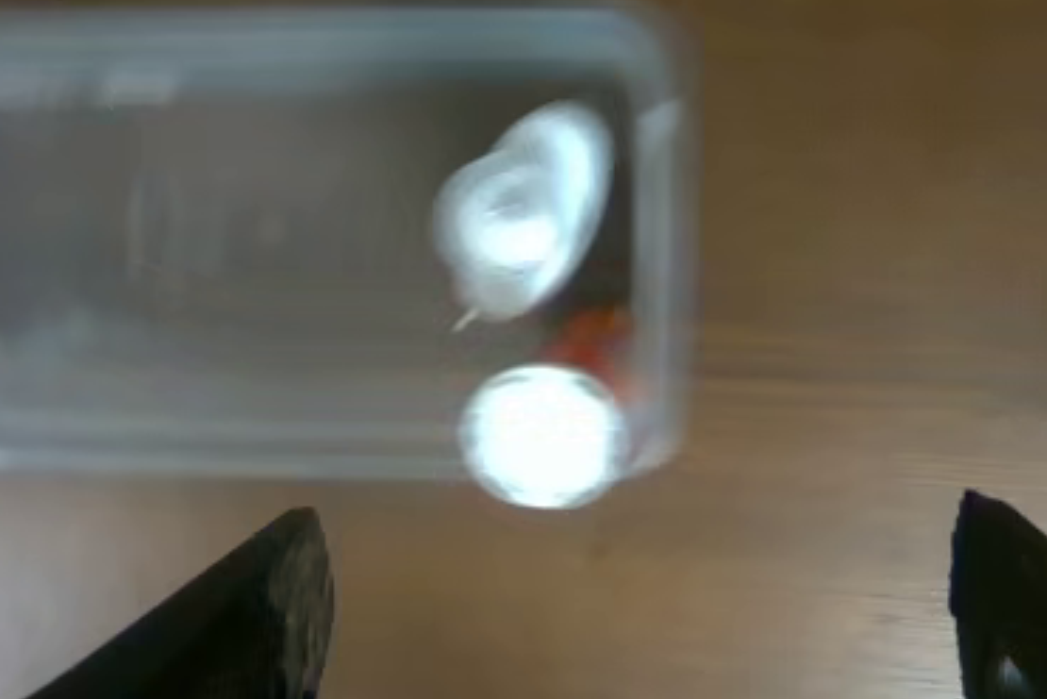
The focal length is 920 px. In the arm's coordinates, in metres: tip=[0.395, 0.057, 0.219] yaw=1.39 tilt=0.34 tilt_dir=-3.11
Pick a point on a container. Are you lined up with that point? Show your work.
Container: pixel (77, 264)
Spot straight below the gripper: (658, 255)
Gap right in the image: about -0.221 m
Gap up in the image: about -0.008 m
Image right, in the arm's axes = (cos(yaw), sin(yaw)) = (cos(1.39), sin(1.39)) = (0.180, 0.984)
Image up, in the arm's axes = (-sin(yaw), cos(yaw)) = (-0.984, 0.180)
Move = gap right * image right + gap up * image up = -0.221 * (0.180, 0.984) + (-0.008) * (-0.984, 0.180) = (-0.032, -0.219) m
Target = tip + move = (0.395, 0.057) + (-0.032, -0.219) = (0.363, -0.162) m
Length of the move = sqrt((-0.032)^2 + (-0.219)^2) = 0.221 m
Lined up (within 0.02 m)? 0.221 >= 0.02, so no
